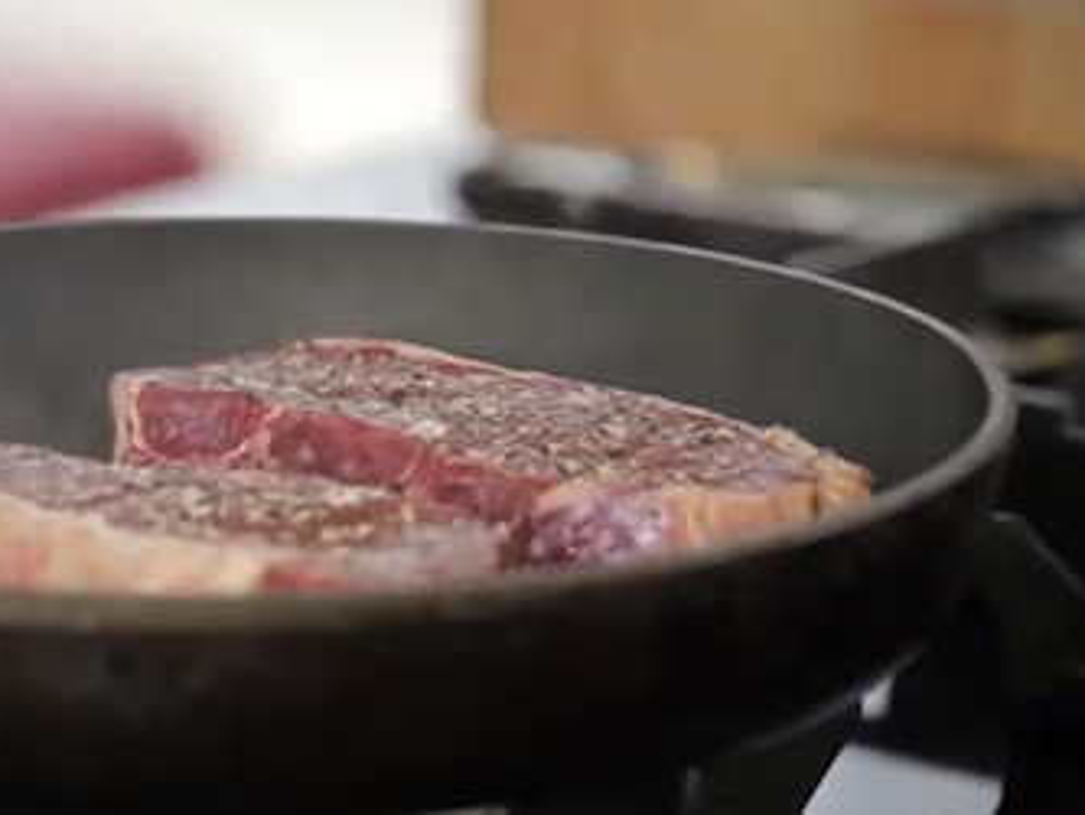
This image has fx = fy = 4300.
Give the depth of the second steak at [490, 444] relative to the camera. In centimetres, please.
83.4

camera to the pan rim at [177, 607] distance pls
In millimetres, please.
684

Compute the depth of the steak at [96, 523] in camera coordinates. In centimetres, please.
78.4

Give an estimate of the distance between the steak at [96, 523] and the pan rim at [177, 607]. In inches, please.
4.0

